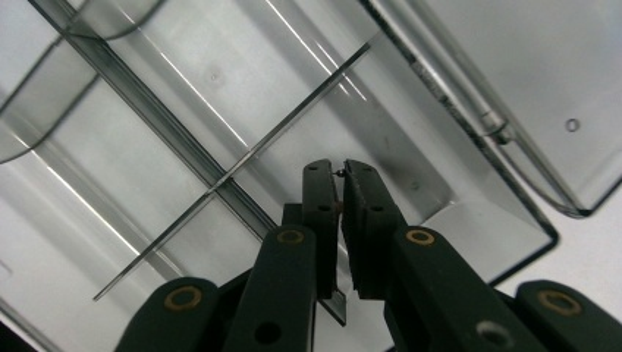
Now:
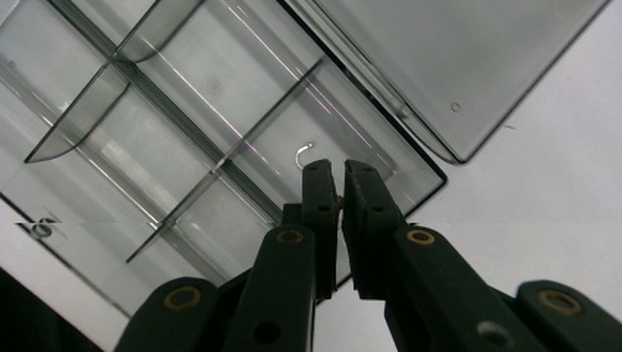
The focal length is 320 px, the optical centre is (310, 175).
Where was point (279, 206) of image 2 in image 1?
hidden
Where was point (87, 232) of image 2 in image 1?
[51, 254]
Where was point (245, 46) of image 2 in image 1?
[258, 22]
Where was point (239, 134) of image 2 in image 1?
[245, 143]
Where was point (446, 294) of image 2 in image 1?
on the gripper
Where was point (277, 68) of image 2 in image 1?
[301, 54]
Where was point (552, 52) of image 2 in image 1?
out of view
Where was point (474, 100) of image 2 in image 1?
[570, 110]
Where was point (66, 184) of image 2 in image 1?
[23, 193]
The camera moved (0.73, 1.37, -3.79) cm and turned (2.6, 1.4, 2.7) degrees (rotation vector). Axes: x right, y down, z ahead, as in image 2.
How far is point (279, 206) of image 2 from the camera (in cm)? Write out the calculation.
Match in image 1: hidden, so can't triangulate
Depth by eye: about 15.8 cm
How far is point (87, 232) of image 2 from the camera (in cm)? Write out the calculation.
Match in image 1: (51, 254)
Lens distortion: small
Corrected for the turn = (51, 254) rotated by (-2.6, -1.4, -2.7) degrees = (39, 284)
Parallax in y = 284 - 232 = 52 px
Pixels from centre = 284 - 175 = 109 px
Depth = (focal length * move down - pixels from centre * move ahead) / parallax = (320 * 1.37 - 109 * (-3.79)) / 52 = (438.4 - (-413.11)) / 52 = 851.51 / 52 = 16.4 cm
